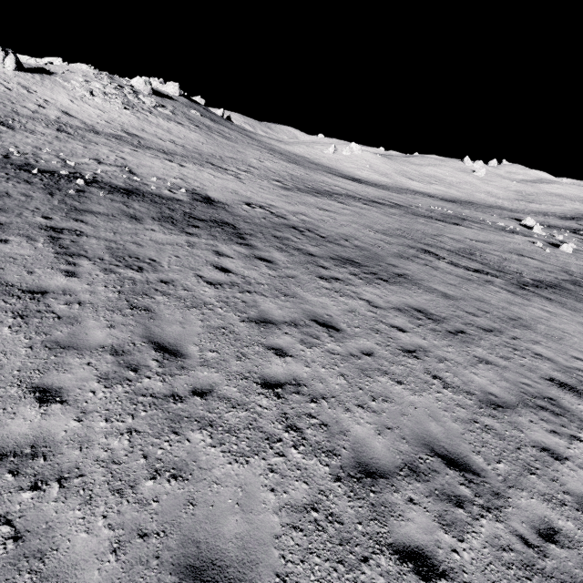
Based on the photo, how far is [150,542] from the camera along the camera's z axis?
3324 millimetres

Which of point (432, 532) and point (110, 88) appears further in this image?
point (110, 88)

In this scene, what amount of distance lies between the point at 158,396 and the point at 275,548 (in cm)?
287

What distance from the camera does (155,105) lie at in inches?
1746

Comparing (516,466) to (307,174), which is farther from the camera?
(307,174)

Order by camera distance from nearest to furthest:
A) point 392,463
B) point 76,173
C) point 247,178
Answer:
point 392,463
point 76,173
point 247,178

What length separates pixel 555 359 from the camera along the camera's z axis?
927 centimetres

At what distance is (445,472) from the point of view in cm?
492

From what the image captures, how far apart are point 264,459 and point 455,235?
81.7ft

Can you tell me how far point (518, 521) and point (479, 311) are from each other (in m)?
8.22

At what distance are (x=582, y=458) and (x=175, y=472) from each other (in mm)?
7714

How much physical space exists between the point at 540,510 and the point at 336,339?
183 inches

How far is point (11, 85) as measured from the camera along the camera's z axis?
29344 mm

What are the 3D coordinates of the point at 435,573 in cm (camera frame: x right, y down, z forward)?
(181, 353, 365)

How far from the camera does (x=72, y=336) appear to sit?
18.8 ft

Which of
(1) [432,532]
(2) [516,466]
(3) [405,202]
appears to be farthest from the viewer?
(3) [405,202]

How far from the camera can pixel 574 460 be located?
227 inches

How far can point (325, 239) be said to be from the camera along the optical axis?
1525cm

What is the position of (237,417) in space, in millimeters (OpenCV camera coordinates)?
(-923, 2149, 4965)

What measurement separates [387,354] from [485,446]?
8.69ft

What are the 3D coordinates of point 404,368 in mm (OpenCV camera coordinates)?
(2759, 1888, 7148)

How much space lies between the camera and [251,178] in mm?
26469
